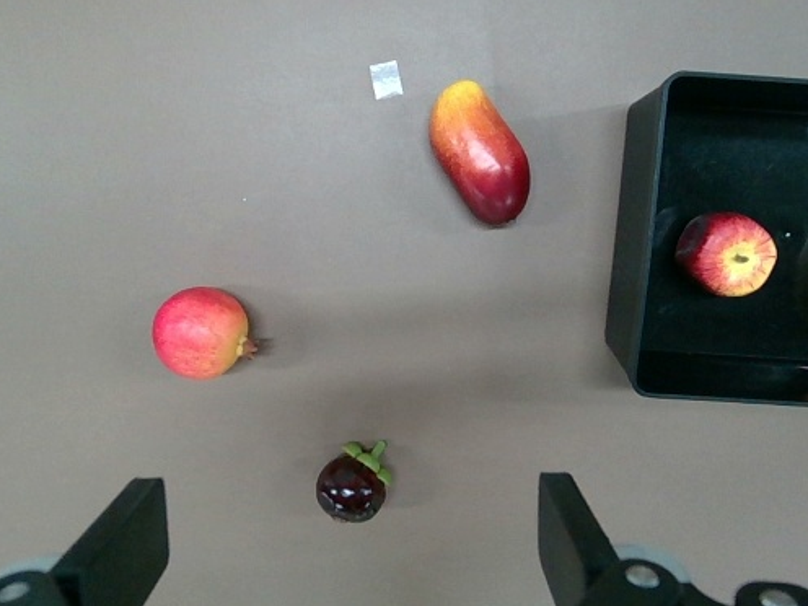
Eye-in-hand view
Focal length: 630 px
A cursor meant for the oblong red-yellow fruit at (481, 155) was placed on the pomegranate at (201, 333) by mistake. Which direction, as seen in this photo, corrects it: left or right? Right.
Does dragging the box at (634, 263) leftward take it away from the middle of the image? No.
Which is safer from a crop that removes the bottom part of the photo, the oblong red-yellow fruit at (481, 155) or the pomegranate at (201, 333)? The oblong red-yellow fruit.
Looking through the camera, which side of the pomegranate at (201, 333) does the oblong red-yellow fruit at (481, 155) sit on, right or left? Right.
